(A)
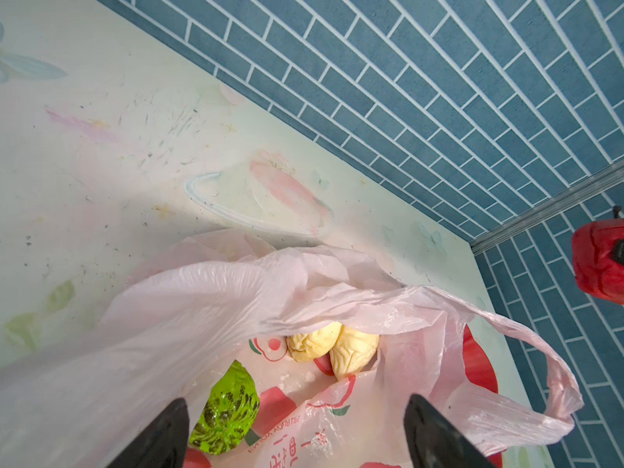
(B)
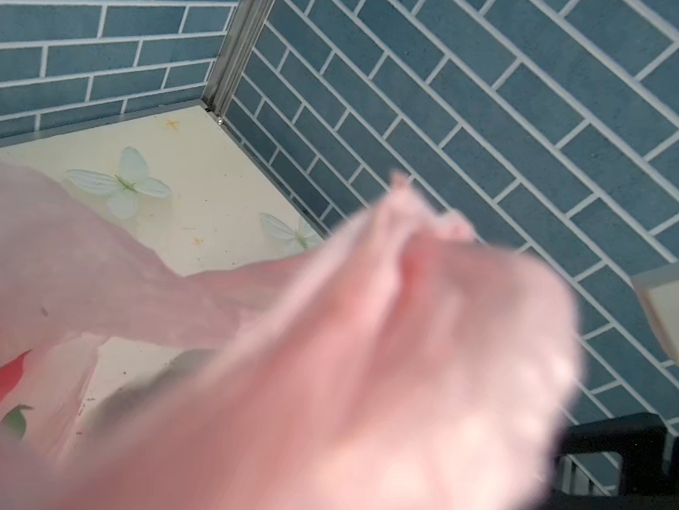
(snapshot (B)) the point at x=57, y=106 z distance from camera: 44 cm
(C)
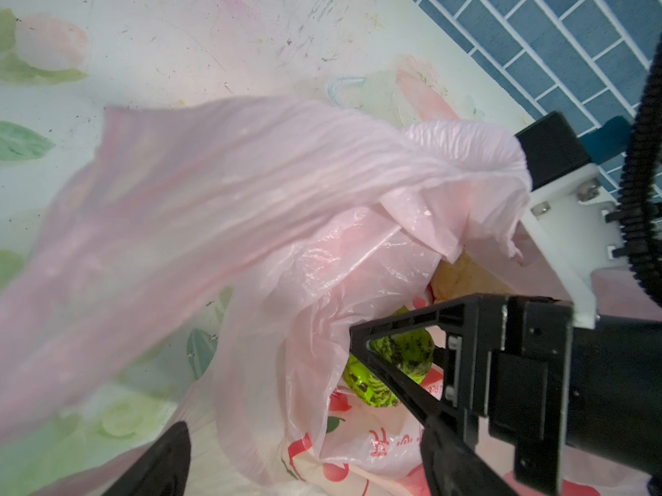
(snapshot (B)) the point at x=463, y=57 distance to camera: 51 cm
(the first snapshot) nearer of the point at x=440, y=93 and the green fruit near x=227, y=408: The green fruit near x=227, y=408
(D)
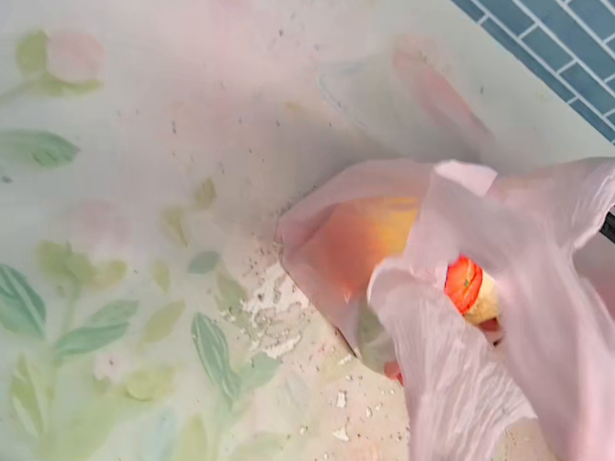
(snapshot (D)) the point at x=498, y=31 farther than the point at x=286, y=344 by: 34 cm
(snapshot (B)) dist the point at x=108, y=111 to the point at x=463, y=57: 44 cm
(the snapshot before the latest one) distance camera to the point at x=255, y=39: 28 cm
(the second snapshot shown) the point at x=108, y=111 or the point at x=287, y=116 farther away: The point at x=287, y=116
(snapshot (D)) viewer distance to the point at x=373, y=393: 43 cm
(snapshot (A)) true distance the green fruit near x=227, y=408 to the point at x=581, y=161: 92 cm
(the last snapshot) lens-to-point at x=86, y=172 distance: 37 cm
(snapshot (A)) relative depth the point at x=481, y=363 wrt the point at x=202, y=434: 28 cm
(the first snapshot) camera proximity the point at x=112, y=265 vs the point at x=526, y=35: The point at x=112, y=265
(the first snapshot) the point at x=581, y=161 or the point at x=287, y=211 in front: The point at x=287, y=211
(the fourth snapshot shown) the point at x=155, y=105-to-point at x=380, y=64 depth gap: 15 cm
